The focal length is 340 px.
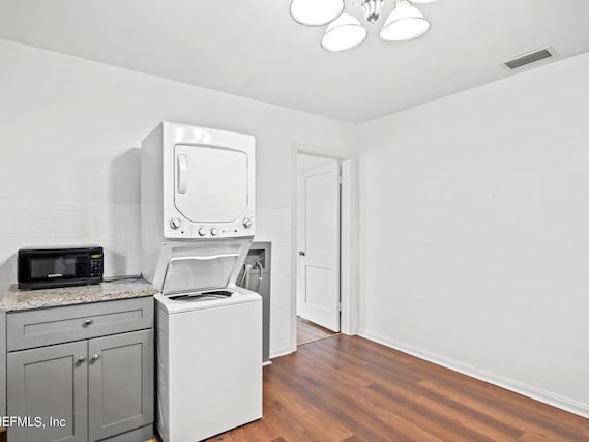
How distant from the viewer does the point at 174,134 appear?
2014mm

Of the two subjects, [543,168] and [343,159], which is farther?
[343,159]

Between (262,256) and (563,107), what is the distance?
265 cm

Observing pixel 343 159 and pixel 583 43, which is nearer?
pixel 583 43

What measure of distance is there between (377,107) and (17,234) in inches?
128

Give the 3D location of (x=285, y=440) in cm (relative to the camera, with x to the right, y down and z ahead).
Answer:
(-6, 136, 209)

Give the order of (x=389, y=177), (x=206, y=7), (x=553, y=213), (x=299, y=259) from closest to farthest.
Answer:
1. (x=206, y=7)
2. (x=553, y=213)
3. (x=389, y=177)
4. (x=299, y=259)

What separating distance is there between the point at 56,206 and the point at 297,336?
281cm

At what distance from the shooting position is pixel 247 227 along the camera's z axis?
90.6 inches

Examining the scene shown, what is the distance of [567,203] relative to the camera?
8.30ft

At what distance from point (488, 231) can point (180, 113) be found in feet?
9.21

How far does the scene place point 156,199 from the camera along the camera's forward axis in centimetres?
210

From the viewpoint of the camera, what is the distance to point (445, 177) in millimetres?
3265

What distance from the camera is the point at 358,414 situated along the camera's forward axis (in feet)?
7.87

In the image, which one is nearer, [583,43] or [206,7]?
[206,7]

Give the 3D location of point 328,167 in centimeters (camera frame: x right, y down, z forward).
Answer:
(42, -67, 423)

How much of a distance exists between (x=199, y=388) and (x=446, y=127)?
3.04 meters

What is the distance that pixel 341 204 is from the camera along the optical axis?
13.5ft

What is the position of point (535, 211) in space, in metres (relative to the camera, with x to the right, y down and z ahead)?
(1.86, -0.07, 2.68)

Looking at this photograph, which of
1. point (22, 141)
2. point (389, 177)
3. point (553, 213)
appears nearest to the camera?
point (22, 141)

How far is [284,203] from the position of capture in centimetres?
347

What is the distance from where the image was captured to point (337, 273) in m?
4.10

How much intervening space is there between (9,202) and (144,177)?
2.77ft
